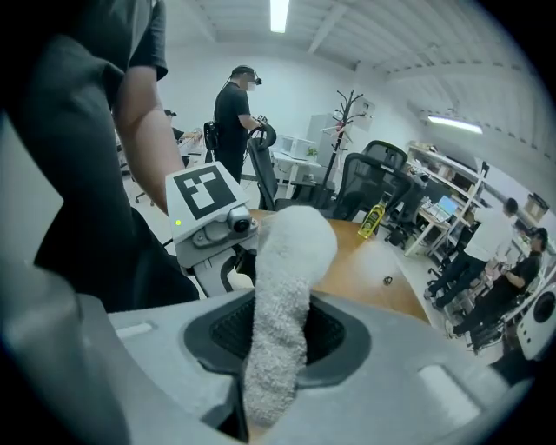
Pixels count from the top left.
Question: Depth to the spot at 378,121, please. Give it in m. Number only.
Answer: 1.88

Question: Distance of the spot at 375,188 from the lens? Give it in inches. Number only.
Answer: 31

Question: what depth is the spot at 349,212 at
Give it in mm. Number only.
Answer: 1003

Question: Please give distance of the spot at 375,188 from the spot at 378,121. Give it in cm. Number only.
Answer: 252

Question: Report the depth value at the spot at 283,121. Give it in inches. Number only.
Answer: 79

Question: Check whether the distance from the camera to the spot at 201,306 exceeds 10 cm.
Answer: No

